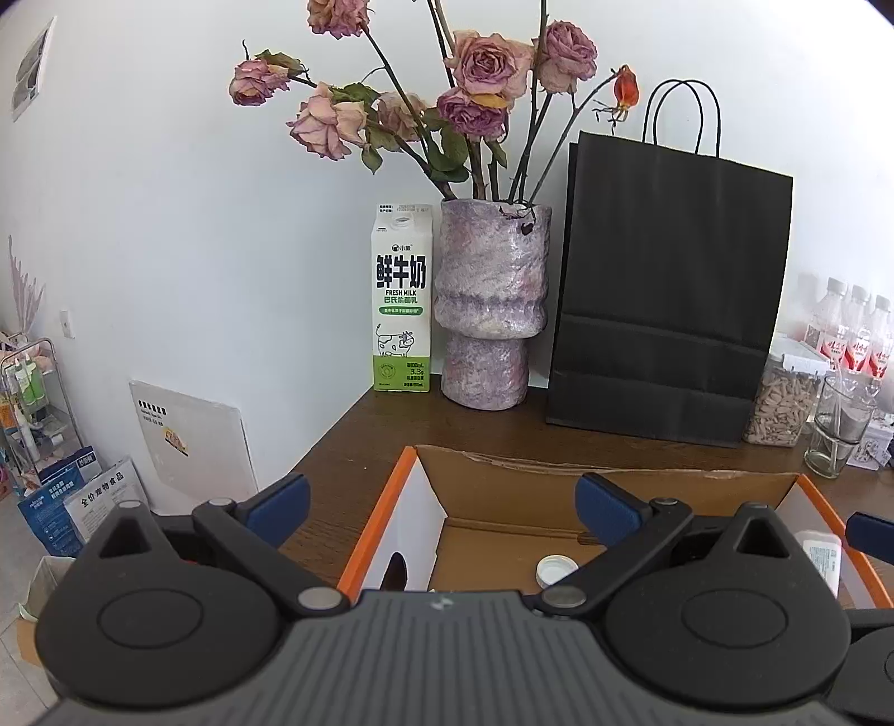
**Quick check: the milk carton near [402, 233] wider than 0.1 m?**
No.

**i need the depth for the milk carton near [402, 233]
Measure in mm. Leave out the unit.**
466

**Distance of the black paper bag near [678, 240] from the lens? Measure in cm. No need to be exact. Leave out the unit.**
38

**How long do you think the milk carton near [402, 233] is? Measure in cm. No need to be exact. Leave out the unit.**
23

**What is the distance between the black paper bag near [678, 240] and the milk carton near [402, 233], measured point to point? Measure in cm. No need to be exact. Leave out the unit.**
31

